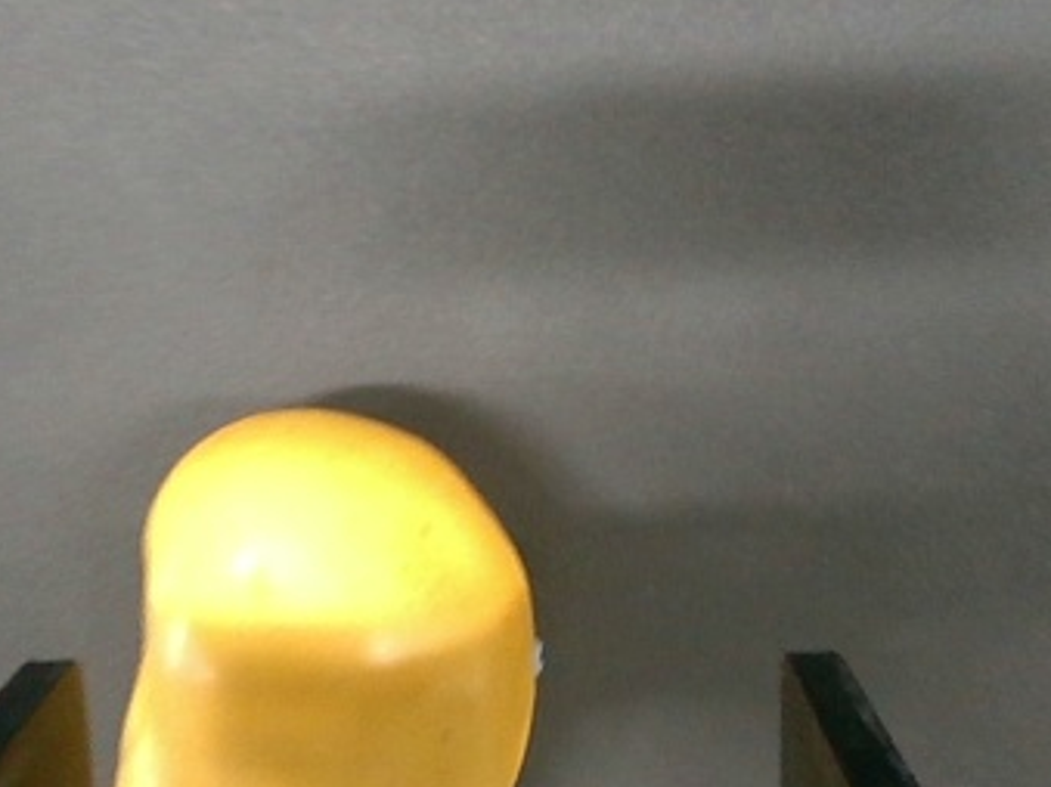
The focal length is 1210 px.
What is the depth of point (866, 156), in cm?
19.2
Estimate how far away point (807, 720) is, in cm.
13.9
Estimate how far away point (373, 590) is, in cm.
17.3
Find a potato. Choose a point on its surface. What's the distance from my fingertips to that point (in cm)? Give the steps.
Where the fingertips would meet: pixel (439, 737), depth ≈ 16.4 cm
Potato: pixel (323, 704), depth ≈ 17.2 cm
Forward = object depth − fingertip depth = 17.2 − 16.4 = 0.8 cm
Right of the fingertips ≈ -1.7 cm
Down from the fingertips ≈ -0.2 cm
Distance = √(forward² + right² + down²) = √(0.8² + (-1.7)² + (-0.2)²) = 1.9 cm
